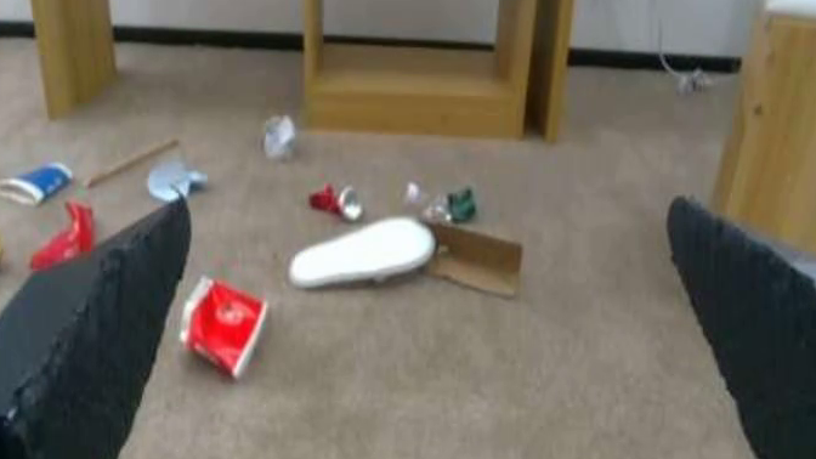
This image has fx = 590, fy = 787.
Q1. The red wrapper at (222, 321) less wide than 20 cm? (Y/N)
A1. Y.

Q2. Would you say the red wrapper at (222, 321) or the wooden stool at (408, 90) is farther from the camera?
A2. The wooden stool.

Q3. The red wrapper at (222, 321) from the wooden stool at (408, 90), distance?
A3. Approx. 0.808 m.

